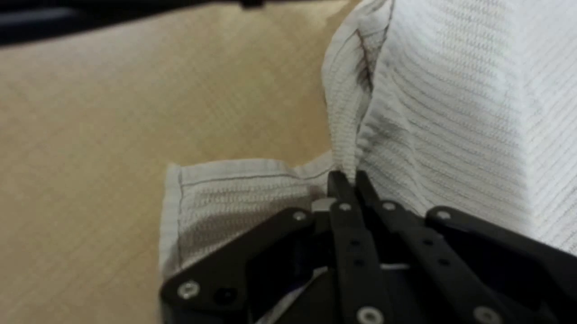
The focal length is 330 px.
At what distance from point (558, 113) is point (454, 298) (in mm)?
214

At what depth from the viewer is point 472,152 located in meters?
0.191

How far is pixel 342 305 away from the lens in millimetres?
73

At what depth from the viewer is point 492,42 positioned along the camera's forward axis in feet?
0.625

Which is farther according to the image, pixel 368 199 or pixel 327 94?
pixel 327 94

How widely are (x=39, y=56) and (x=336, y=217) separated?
0.163 meters

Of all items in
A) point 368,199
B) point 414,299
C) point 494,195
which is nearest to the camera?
point 414,299

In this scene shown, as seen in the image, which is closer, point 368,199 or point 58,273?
point 368,199

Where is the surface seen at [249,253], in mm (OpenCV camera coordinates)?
(-12, 27, 100)

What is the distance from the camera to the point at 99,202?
6.56 inches

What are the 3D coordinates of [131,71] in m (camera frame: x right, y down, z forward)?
(-0.082, -0.047, 0.171)

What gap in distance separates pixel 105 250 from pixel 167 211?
1.43 inches

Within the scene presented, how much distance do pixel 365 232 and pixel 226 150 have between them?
0.100 metres

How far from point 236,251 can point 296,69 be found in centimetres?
12.2

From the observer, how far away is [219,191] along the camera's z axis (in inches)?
6.77

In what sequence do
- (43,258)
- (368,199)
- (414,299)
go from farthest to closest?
(43,258) > (368,199) > (414,299)

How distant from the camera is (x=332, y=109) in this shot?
0.173 metres

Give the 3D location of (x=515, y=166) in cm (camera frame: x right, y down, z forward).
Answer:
(13.5, 0.2, 19.8)

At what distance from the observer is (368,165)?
0.590 feet

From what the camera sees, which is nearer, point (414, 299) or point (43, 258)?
point (414, 299)

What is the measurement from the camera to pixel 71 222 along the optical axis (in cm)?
16.4

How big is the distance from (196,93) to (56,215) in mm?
92

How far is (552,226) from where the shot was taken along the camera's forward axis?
224 mm
